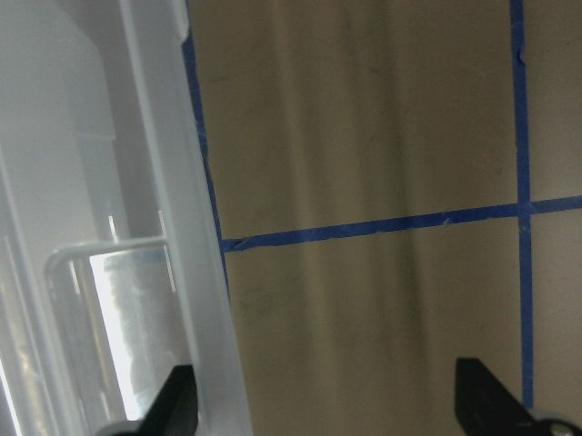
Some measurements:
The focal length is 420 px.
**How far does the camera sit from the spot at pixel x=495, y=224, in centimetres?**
around 32.9 cm

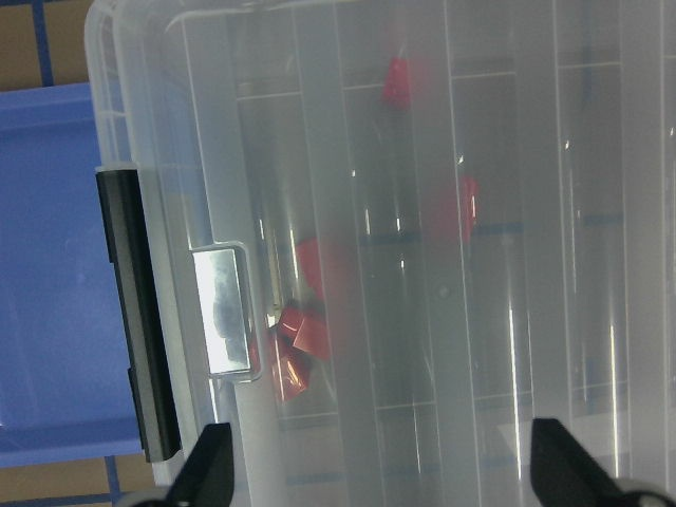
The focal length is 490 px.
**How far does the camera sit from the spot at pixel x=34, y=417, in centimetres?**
around 47.2 cm

